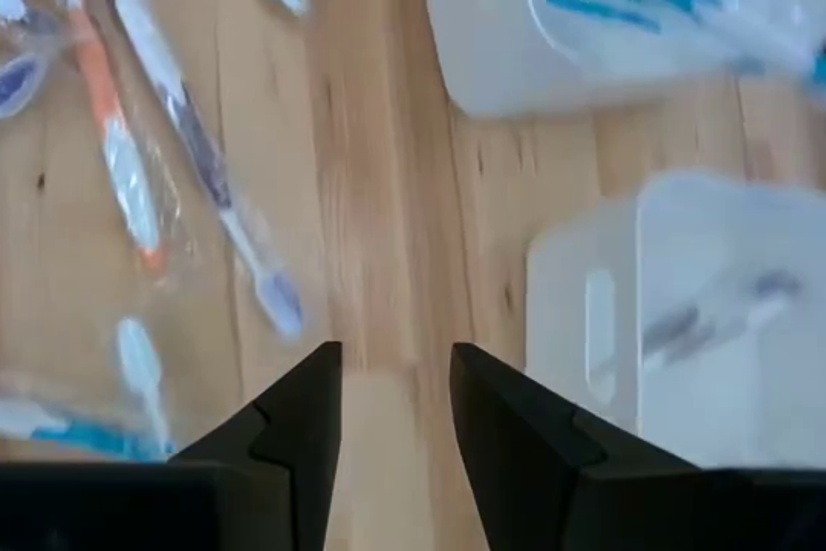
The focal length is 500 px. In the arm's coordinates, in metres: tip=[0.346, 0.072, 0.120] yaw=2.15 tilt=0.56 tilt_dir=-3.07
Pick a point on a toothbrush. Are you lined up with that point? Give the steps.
Toothbrush: pixel (277, 293)
Spot straight below the gripper: (292, 349)
Error right in the image ≈ -0.008 m
Error up in the image ≈ 0.027 m
Image right, in the arm's axes = (cos(yaw), sin(yaw)) = (cos(2.15), sin(2.15)) = (-0.547, 0.837)
Image up, in the arm's axes = (-sin(yaw), cos(yaw)) = (-0.837, -0.547)
Move = error right × image right + error up × image up = -0.008 × (-0.547, 0.837) + 0.027 × (-0.837, -0.547) = (-0.018, -0.021) m
Goal = tip + move = (0.346, 0.072) + (-0.018, -0.021) = (0.328, 0.051) m
Distance to move = √((-0.018)² + (-0.021)²) = 0.028 m
Lined up (within 0.02 m)? 0.028 ≥ 0.02, so no
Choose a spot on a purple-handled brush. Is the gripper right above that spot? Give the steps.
Purple-handled brush: pixel (16, 78)
Spot straight below the gripper: (292, 349)
Error right in the image ≈ -0.121 m
Error up in the image ≈ 0.113 m
Image right, in the arm's axes = (cos(yaw), sin(yaw)) = (cos(2.15), sin(2.15)) = (-0.547, 0.837)
Image up, in the arm's axes = (-sin(yaw), cos(yaw)) = (-0.837, -0.547)
Move = error right × image right + error up × image up = -0.121 × (-0.547, 0.837) + 0.113 × (-0.837, -0.547) = (-0.028, -0.163) m
Goal = tip + move = (0.346, 0.072) + (-0.028, -0.163) = (0.318, -0.091) m
Distance to move = √((-0.028)² + (-0.163)²) = 0.165 m
Lined up (within 0.02 m)? 0.165 ≥ 0.02, so no
